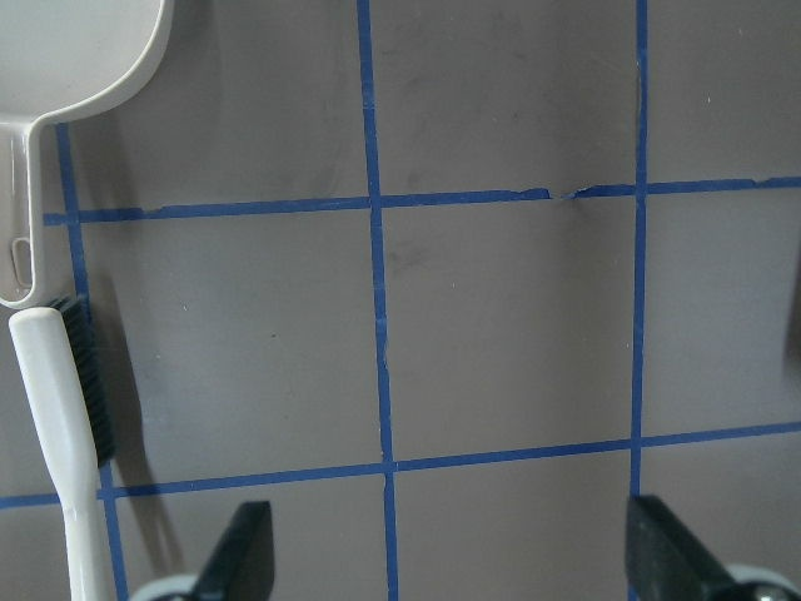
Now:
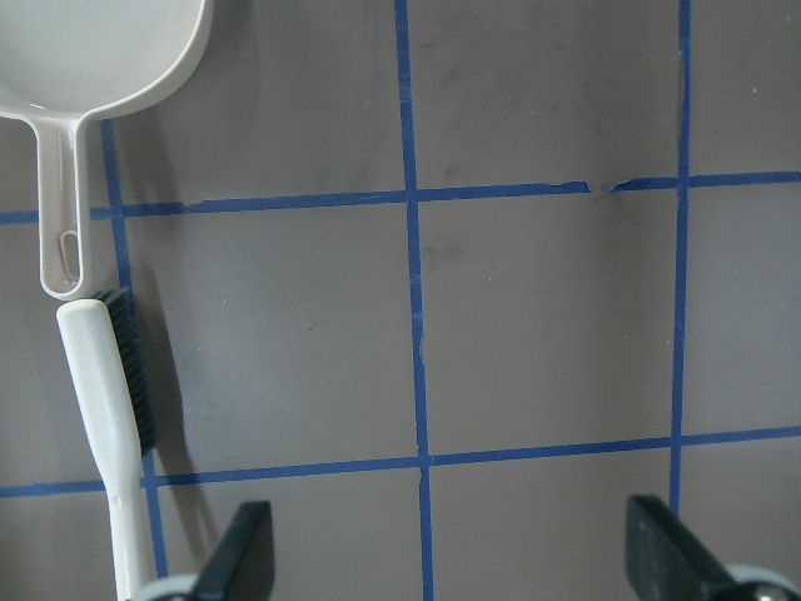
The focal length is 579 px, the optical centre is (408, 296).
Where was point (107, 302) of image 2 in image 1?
[61, 310]
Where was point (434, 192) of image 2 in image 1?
[398, 198]
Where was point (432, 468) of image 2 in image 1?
[396, 474]
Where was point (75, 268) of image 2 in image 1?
[27, 276]
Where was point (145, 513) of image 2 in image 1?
[103, 526]
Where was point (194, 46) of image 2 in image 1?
[153, 50]
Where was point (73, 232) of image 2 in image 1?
[25, 238]
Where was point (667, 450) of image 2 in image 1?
[627, 451]
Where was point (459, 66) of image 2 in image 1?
[422, 74]
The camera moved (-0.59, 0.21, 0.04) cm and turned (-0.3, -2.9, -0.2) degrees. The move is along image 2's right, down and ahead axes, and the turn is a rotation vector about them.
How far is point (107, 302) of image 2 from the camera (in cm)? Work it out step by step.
In image 1: (61, 310)
Lens distortion: small
Corrected for the turn = (61, 310) rotated by (0.3, 2.9, 0.2) degrees = (100, 305)
Parallax in x = 100 - 107 = -7 px, too small to triangulate
Estimated depth ≈ 45.3 cm
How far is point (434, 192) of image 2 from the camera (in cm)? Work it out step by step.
In image 1: (398, 198)
Lens distortion: small
Corrected for the turn = (398, 198) rotated by (0.3, 2.9, 0.2) degrees = (428, 195)
Parallax in x = 428 - 434 = -6 px, too small to triangulate
Estimated depth ≈ 48.7 cm
